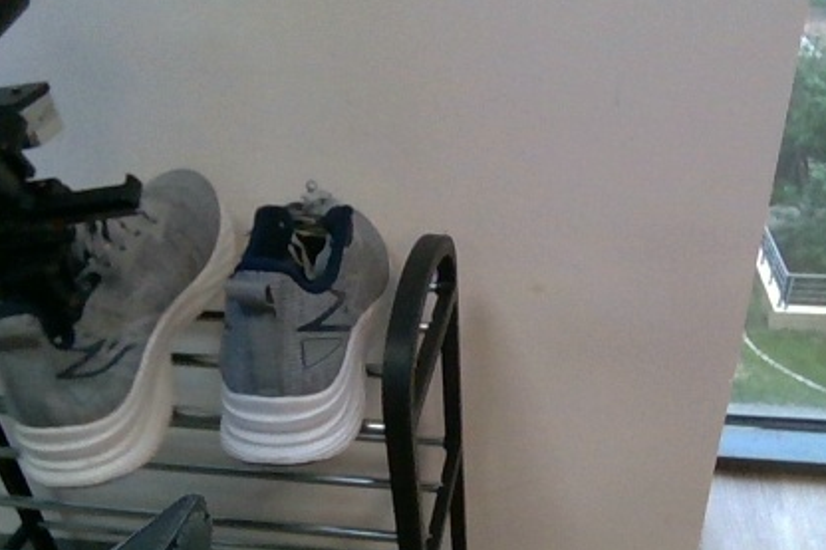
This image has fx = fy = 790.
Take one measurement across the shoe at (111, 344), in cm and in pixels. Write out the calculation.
Actual size ≈ 17.2 cm
Edge pixels: (13, 429), (235, 238)
Size in the image = √((235 − 13)² + (429 − 238)²) = 293 px
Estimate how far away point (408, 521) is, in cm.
45.2
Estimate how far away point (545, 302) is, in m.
0.64
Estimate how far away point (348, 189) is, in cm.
59.4
